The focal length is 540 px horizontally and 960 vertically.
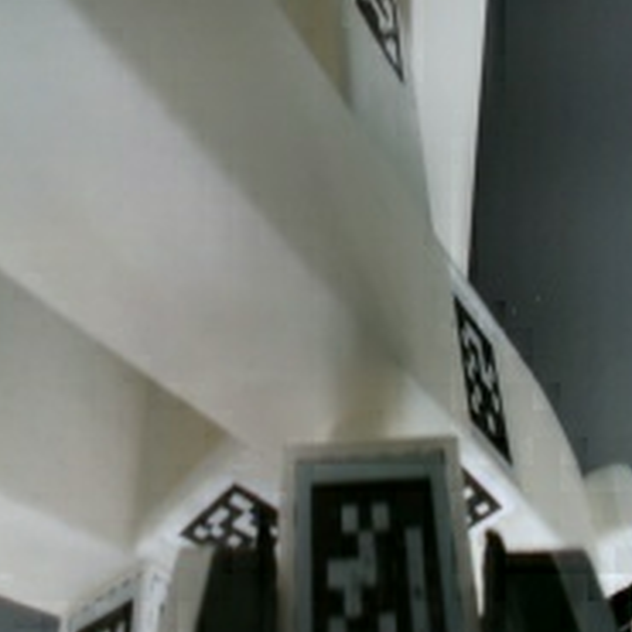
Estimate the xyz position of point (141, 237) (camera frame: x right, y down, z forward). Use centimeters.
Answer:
(-2.4, -0.6, 7.6)

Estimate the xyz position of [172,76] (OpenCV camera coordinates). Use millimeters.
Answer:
(-18, -17, 70)

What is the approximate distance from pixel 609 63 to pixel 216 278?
172mm

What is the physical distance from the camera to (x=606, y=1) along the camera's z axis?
7.09 inches

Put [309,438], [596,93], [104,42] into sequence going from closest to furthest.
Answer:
[104,42] → [309,438] → [596,93]

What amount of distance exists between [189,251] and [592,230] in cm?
21.1

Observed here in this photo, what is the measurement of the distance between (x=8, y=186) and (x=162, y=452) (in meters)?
0.062

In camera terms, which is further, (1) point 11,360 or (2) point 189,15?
(1) point 11,360

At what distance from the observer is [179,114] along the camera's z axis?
0.069 metres

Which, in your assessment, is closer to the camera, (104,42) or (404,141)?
(104,42)

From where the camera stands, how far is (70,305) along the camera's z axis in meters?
0.082

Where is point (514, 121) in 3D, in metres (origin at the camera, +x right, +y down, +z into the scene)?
(0.077, -0.042, 0.204)

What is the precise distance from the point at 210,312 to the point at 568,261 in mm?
208

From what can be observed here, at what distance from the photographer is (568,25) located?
18.4cm

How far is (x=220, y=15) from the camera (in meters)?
0.081

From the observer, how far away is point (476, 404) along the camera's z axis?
115mm

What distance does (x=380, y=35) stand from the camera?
0.131 metres

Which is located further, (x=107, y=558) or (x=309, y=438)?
(x=107, y=558)

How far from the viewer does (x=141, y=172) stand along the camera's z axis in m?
0.071

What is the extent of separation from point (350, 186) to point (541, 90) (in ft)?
0.430

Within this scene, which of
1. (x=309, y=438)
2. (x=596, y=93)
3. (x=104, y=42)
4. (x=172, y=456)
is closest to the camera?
(x=104, y=42)

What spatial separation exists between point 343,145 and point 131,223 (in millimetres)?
41

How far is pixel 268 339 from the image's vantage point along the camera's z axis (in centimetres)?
8.8
